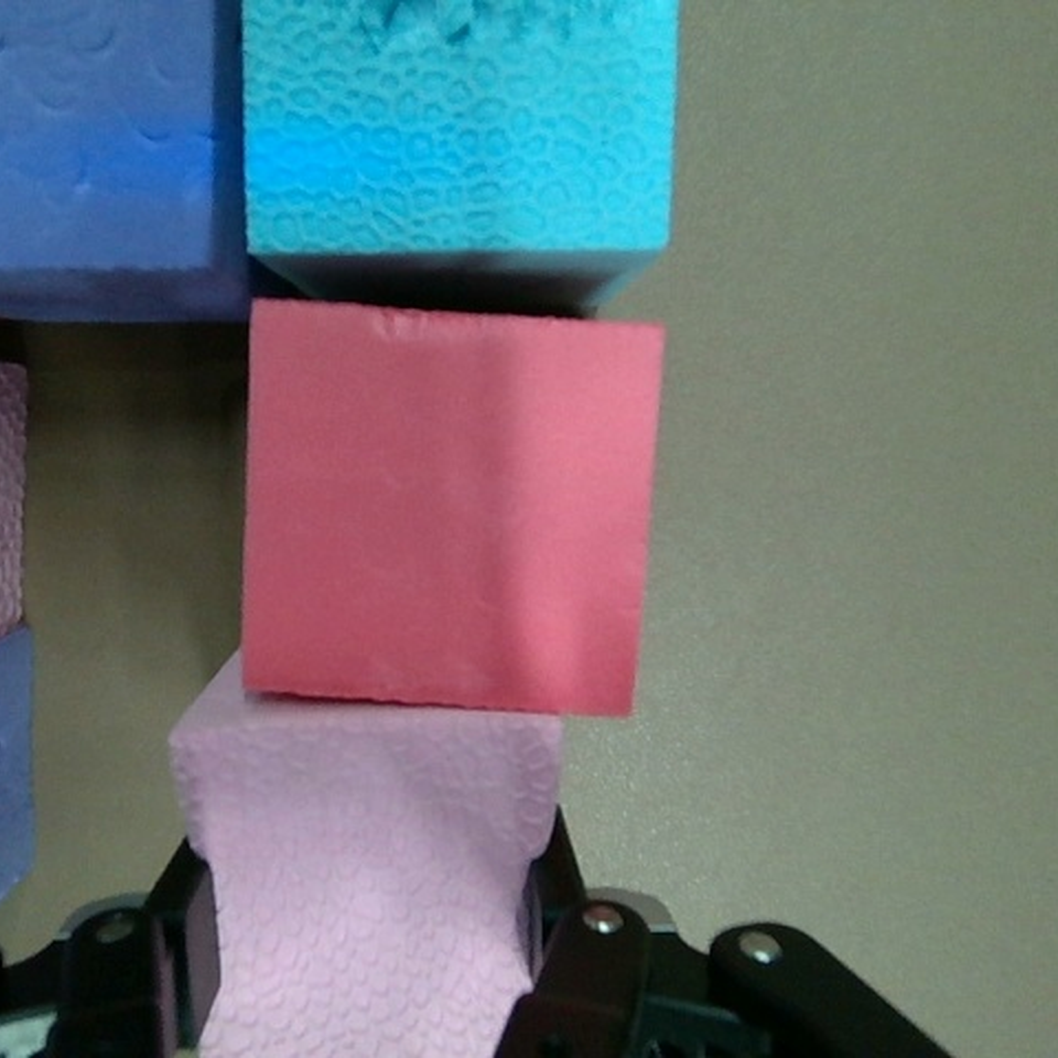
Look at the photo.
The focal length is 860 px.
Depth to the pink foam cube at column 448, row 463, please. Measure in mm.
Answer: 125
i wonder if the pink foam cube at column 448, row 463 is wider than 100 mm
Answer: No.
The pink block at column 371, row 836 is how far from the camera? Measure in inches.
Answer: 5.0
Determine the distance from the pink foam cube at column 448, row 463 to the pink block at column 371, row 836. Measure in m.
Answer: 0.057
